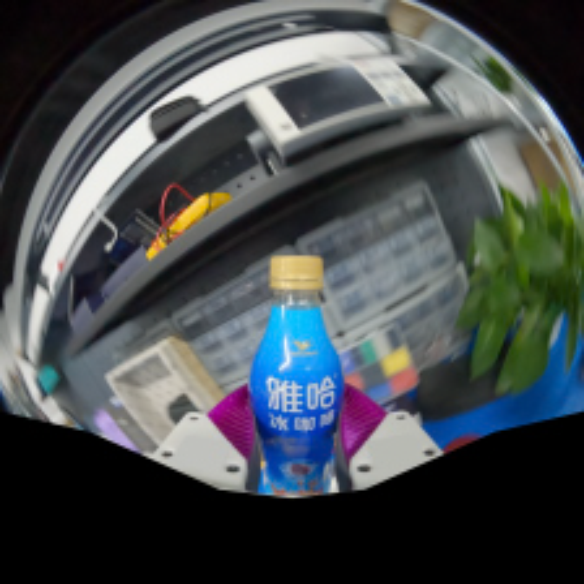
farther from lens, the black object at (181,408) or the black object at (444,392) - The black object at (181,408)
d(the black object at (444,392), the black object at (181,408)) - 474 millimetres
